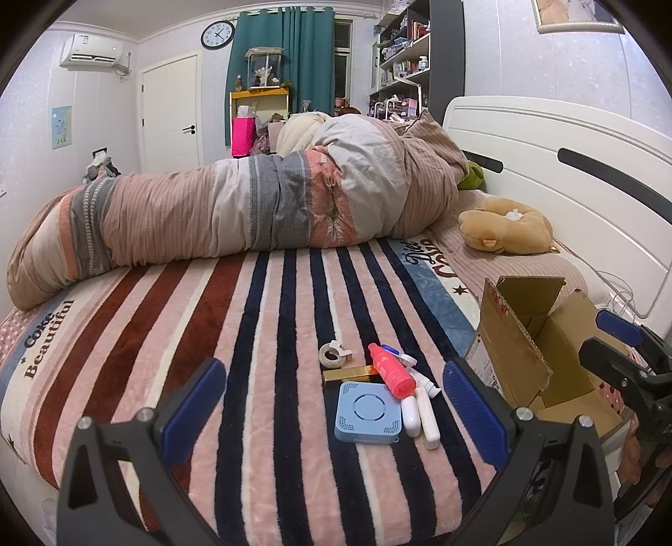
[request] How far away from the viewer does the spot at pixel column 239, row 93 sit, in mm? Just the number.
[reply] 1953
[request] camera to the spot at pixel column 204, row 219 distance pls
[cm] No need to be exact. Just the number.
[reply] 54
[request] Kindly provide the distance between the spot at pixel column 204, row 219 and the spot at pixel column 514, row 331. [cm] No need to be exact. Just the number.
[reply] 62
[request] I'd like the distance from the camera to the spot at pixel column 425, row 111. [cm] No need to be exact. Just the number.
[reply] 61
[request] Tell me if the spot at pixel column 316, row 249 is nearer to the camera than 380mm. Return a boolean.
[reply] False
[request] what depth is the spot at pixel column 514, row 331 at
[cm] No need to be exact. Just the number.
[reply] 21
